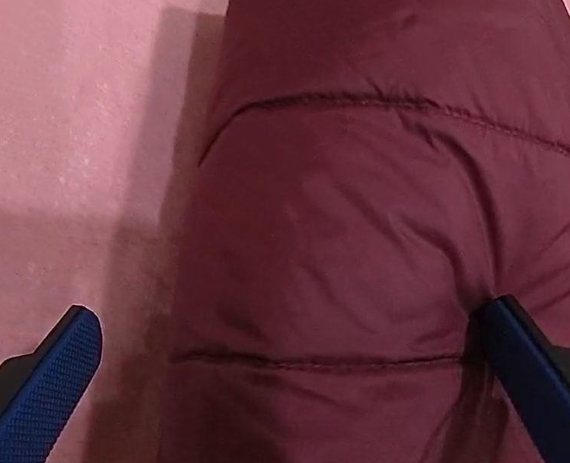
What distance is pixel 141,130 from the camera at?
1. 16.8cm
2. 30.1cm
1
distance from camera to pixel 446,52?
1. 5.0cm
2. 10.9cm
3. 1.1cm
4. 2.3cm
2
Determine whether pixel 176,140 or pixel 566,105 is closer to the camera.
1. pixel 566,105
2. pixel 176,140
1
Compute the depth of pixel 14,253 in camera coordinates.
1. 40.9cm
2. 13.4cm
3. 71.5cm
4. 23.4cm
2
